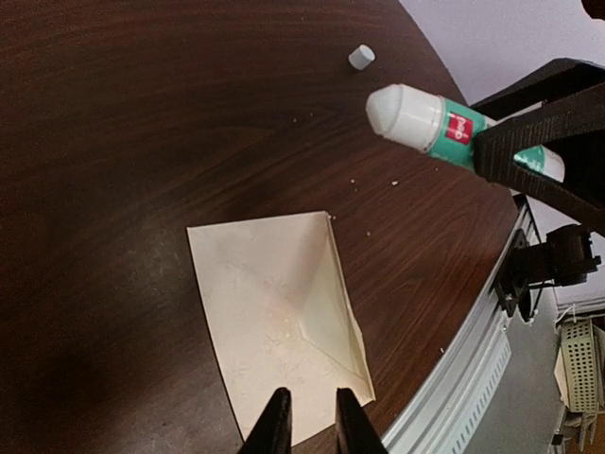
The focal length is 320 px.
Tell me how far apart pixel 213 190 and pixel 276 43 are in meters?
0.181

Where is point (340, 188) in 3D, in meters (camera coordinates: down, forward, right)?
(-0.042, 0.274, 0.026)

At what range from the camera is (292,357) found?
0.208 metres

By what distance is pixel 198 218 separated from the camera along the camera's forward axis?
197 millimetres

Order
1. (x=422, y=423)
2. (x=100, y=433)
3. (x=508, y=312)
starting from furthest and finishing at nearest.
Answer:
(x=508, y=312) > (x=422, y=423) > (x=100, y=433)

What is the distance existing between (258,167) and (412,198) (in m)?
0.181

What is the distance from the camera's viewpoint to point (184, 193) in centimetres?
19.5

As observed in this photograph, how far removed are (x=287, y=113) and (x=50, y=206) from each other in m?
0.200

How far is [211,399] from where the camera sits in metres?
0.171

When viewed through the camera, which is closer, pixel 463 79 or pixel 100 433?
pixel 100 433

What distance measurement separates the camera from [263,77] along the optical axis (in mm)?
258

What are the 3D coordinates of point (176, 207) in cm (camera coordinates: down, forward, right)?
(-1.9, 19.0, -8.5)

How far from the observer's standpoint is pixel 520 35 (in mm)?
442

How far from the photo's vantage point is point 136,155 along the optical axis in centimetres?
18.1

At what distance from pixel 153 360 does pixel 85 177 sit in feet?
0.385

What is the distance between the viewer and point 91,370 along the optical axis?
137mm

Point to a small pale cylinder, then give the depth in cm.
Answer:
[360, 57], 33.0 cm

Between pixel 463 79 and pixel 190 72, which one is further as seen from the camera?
pixel 463 79
